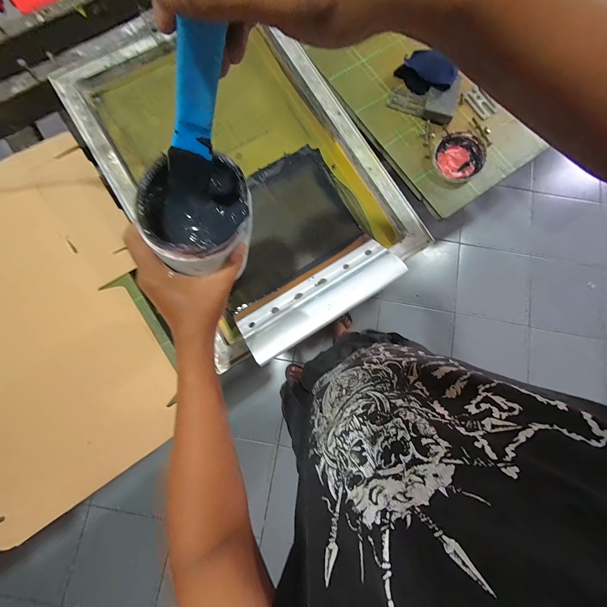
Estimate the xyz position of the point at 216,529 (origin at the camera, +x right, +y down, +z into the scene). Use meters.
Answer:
(-0.085, 0.222, 0.269)

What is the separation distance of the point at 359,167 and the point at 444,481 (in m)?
0.533

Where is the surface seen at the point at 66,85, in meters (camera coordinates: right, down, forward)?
(-0.455, -0.417, 0.527)

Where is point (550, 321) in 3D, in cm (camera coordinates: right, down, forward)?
(154.6, 11.1, 172.0)

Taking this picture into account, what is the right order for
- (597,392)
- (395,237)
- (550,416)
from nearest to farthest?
(550,416)
(395,237)
(597,392)

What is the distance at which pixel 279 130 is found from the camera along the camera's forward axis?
0.572 metres

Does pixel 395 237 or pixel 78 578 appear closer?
pixel 395 237

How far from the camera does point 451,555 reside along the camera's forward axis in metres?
0.162

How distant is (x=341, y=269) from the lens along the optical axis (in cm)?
50.0

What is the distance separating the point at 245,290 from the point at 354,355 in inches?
9.25

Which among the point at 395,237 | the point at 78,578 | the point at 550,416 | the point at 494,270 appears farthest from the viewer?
the point at 494,270

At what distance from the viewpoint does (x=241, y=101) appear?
561 millimetres

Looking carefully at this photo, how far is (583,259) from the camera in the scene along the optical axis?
4.701ft

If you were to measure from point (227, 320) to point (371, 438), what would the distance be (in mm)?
327

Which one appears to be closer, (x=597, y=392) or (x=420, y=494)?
(x=420, y=494)

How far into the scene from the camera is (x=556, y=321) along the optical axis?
1.695 meters

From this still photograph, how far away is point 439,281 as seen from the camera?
1.480m

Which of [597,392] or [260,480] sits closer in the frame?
[260,480]

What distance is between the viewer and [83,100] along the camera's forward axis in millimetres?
531

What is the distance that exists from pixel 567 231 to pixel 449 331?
0.748m

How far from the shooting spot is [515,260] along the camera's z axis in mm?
1690

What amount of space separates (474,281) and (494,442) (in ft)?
6.798

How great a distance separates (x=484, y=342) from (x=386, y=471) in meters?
1.468
